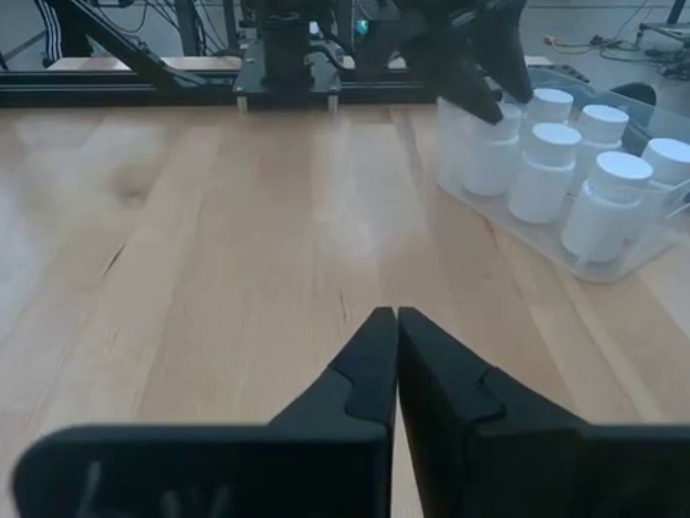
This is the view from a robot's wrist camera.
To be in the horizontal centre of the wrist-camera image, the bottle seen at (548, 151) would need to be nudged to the left.
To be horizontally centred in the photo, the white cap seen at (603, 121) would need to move left.
